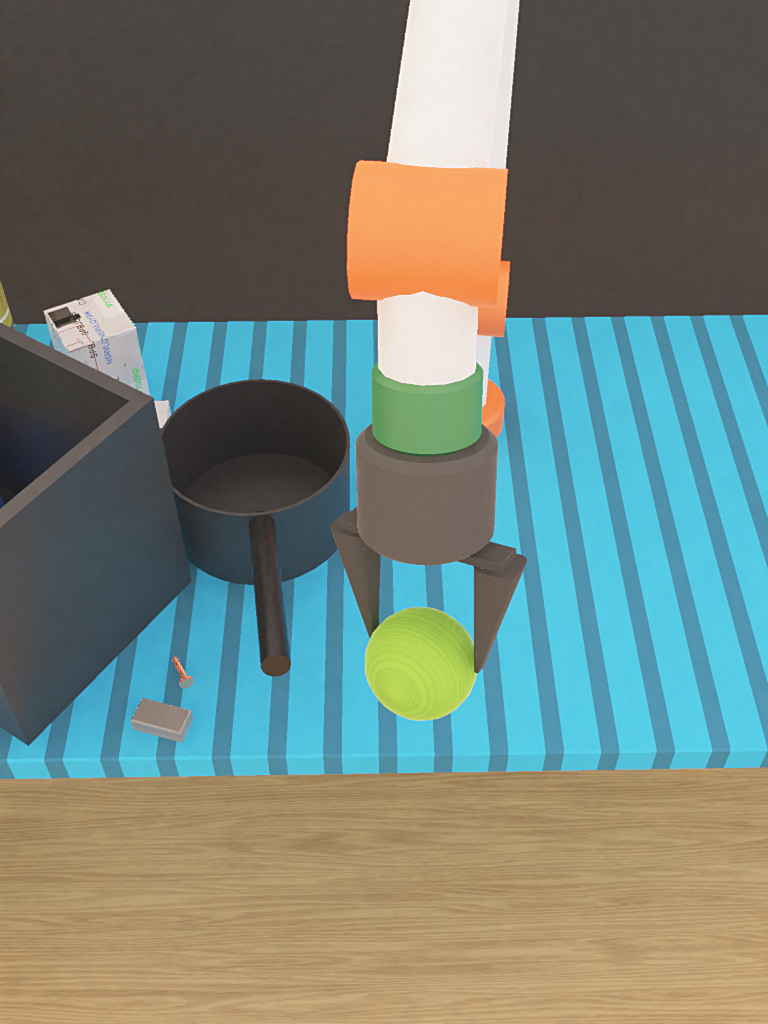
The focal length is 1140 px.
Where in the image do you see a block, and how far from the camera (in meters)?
(162, 720), 0.904 meters

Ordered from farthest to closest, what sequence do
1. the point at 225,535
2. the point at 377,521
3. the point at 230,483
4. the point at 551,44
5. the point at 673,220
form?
1. the point at 673,220
2. the point at 551,44
3. the point at 230,483
4. the point at 225,535
5. the point at 377,521

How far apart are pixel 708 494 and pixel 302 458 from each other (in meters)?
0.391

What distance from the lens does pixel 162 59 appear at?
125.5cm

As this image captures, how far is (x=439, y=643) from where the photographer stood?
66.3cm

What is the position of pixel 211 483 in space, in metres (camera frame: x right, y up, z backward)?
(-0.165, 0.027, -1.093)

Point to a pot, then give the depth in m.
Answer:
(252, 472), 1.102 m

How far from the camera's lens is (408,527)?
607 millimetres

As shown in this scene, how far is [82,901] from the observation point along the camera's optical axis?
5.309 ft

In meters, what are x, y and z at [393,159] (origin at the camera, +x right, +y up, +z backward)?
(0.005, 0.175, -0.566)

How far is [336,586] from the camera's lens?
1013 mm

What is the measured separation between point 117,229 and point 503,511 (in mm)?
661

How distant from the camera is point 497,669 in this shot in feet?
3.128

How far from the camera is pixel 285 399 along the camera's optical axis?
1066 millimetres

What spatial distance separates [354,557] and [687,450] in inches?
22.05

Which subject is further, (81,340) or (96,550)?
(81,340)

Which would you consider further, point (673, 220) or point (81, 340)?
point (673, 220)

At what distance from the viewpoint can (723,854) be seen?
65.41 inches

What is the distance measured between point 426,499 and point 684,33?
87.9 centimetres
